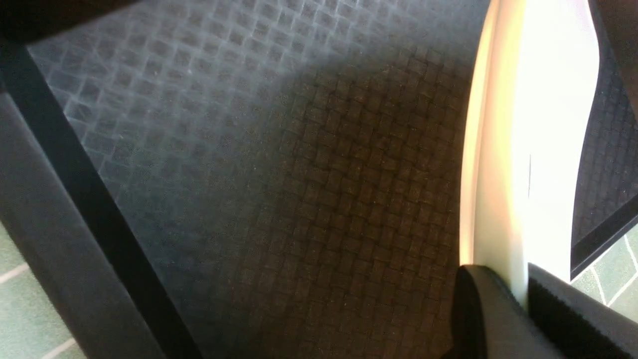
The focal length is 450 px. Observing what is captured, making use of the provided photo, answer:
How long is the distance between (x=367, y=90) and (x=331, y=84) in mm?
23

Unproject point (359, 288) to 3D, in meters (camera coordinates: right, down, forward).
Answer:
(0.022, 0.059, 0.255)

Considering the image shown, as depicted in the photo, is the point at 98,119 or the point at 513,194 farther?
the point at 98,119

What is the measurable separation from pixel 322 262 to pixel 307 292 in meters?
0.018

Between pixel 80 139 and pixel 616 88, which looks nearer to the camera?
pixel 80 139

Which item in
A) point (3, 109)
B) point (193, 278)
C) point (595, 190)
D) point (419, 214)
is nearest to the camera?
point (3, 109)

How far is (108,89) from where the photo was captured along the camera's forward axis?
0.202m

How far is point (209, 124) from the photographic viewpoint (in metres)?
0.221

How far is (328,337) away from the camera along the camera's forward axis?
249 millimetres

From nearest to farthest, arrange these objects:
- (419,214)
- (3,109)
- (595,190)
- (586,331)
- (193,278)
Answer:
(586,331)
(3,109)
(193,278)
(419,214)
(595,190)

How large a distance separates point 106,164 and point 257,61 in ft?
0.287

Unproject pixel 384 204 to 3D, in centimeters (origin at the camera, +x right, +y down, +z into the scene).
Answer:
(3.7, 1.1, 26.0)

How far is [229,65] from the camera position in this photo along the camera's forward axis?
0.223m

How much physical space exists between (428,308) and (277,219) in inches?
4.27

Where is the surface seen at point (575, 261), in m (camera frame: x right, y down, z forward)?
(0.180, 0.054, 0.319)

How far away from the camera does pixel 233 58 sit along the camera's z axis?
0.734 ft

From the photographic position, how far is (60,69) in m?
0.197

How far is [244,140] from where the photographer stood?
22.9 cm

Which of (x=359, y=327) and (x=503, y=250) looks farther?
(x=359, y=327)

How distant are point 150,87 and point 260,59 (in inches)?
2.20

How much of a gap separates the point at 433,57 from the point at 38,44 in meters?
0.208

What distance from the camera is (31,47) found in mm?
194

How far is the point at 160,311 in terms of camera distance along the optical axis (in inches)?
8.15
